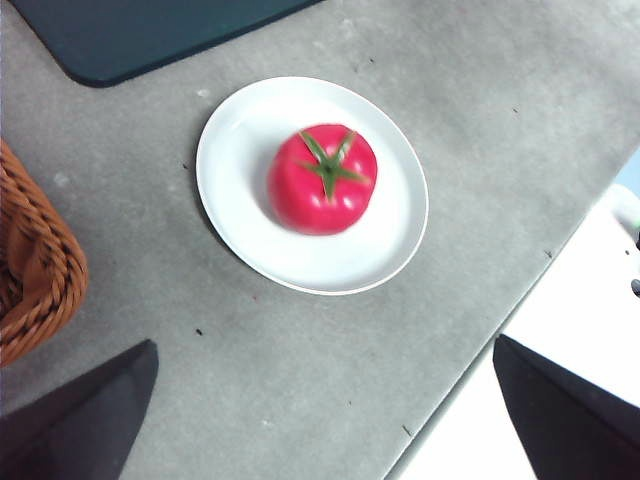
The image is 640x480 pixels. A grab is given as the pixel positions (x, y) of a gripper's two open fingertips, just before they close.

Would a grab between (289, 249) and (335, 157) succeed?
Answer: No

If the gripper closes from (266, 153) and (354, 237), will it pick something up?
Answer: Yes

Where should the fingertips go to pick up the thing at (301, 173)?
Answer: [[269, 150], [368, 219]]

